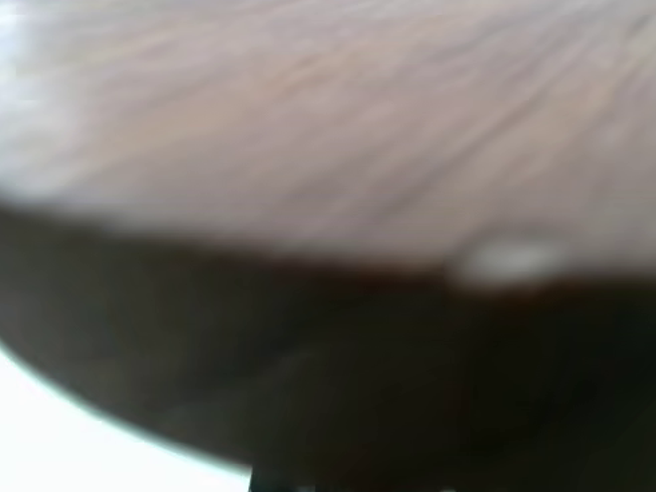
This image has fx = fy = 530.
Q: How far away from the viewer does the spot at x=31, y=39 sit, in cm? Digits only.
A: 8.8
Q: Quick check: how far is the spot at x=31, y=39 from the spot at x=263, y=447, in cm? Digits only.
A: 7.6
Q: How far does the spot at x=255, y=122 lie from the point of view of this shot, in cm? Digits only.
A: 6.4
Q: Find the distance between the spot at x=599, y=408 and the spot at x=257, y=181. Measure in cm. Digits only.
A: 3.9
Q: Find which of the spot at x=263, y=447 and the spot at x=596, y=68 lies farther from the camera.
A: spot at x=596, y=68
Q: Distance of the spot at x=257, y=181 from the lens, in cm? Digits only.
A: 5.4
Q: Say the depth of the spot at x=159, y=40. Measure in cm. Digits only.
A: 8.6
